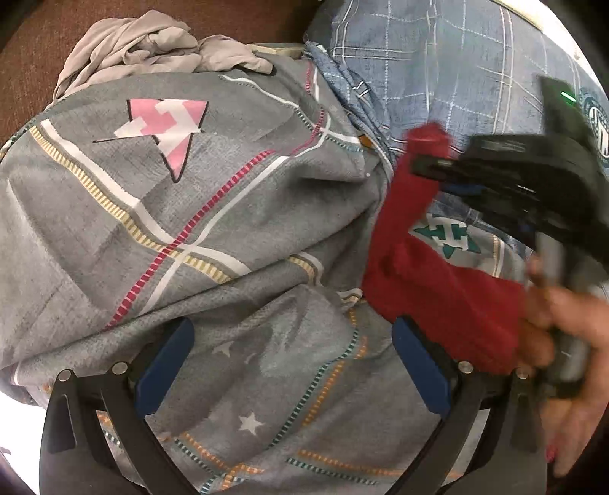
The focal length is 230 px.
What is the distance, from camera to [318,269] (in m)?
0.18

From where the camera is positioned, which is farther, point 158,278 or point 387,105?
point 387,105

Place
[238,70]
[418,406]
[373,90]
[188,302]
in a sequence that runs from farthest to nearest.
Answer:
[373,90] → [238,70] → [418,406] → [188,302]

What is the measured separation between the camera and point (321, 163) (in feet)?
0.56

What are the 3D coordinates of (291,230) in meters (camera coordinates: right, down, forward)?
(-0.001, -0.013, 0.161)

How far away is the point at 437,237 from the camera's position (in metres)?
0.28

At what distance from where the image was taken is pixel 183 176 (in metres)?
0.12

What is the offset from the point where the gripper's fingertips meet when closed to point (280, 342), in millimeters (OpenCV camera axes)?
(-8, 26, 17)

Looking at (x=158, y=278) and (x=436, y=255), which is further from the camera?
(x=436, y=255)

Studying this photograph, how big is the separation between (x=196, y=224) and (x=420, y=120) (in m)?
0.29

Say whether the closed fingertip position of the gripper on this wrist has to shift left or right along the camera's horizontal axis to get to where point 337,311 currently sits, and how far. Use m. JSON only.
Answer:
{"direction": "right", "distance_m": 0.031}

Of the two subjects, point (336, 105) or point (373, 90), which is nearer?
point (336, 105)

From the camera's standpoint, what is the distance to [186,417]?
10.2cm

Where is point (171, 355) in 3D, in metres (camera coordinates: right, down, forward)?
(-0.050, 0.043, 0.080)

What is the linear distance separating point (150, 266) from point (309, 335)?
107 millimetres

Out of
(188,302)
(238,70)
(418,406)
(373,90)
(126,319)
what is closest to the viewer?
(126,319)

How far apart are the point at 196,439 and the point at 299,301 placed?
0.12m

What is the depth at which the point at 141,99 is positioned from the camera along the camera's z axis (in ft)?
0.39

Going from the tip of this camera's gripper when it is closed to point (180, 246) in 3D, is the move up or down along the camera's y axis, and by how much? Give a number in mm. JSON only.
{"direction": "up", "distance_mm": 37}

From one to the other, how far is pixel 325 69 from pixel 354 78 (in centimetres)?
4.4

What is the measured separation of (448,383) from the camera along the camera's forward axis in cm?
5.7

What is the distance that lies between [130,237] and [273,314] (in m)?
0.09

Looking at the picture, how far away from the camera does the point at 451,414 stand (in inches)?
1.75

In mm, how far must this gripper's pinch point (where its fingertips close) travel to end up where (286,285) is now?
24

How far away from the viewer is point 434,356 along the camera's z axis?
0.231 feet

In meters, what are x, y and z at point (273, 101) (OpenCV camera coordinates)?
(-0.020, -0.149, 0.201)

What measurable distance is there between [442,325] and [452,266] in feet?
0.27
